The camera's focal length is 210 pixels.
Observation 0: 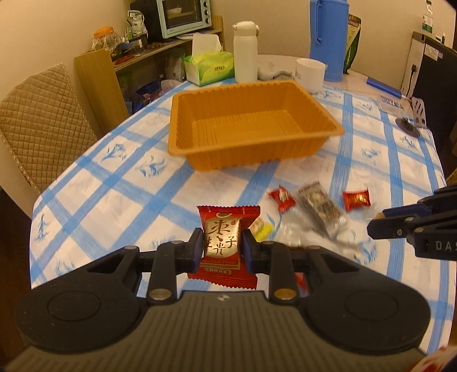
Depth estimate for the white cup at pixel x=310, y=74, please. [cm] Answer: 48.1
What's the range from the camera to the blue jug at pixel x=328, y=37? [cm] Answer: 50.0
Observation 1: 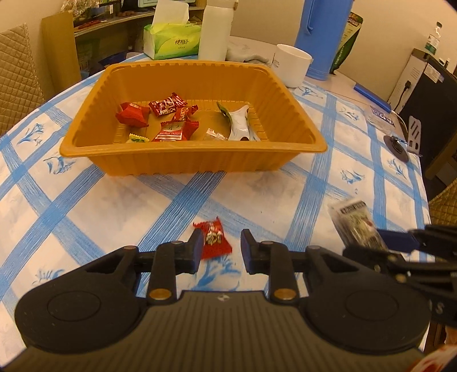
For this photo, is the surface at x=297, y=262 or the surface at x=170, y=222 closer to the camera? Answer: surface at x=297, y=262
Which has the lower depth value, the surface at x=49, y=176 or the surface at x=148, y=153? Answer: surface at x=148, y=153
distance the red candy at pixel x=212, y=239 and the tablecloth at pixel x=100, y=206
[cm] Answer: 12.5
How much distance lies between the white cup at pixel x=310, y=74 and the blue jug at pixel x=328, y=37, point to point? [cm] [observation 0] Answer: 20.3
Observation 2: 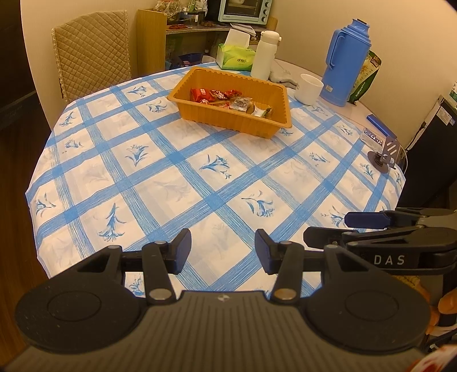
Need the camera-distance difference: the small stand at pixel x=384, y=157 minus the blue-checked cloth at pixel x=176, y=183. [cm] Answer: 10.1
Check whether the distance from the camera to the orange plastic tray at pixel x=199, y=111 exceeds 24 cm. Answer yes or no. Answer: Yes.
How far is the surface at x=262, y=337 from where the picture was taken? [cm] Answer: 4.2
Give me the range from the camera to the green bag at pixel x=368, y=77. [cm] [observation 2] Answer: 63.7
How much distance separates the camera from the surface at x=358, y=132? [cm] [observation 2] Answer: 60.6
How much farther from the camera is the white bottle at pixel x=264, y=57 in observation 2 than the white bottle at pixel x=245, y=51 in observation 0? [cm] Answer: 12.3
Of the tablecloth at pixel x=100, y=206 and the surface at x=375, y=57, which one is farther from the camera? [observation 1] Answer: surface at x=375, y=57
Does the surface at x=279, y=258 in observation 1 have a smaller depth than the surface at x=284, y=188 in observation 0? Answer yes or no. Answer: Yes.
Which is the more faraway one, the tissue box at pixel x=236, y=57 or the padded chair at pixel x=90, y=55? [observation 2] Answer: padded chair
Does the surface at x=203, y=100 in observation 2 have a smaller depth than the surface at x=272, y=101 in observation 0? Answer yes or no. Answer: No.
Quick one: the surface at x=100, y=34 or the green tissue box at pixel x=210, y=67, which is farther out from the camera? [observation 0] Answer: surface at x=100, y=34
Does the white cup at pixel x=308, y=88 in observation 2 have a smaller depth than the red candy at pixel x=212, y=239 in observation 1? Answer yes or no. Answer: No.
